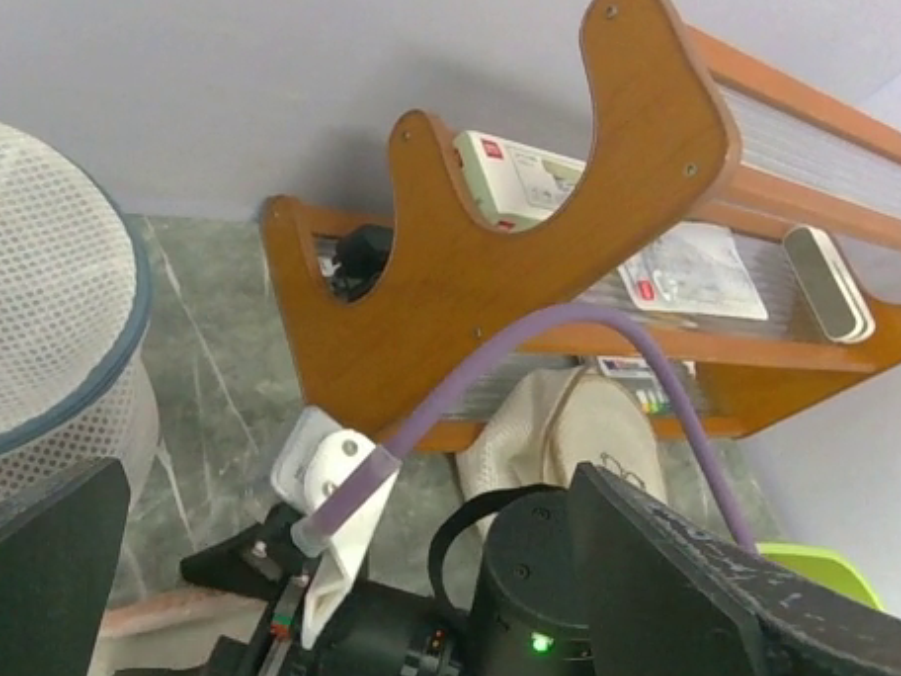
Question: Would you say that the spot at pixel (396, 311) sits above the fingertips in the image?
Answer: yes

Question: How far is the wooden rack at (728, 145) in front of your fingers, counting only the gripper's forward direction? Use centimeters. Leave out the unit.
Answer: 19.5

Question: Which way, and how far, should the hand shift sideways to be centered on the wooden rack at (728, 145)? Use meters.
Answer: 0.138 to the right

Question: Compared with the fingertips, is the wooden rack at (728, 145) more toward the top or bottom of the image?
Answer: top

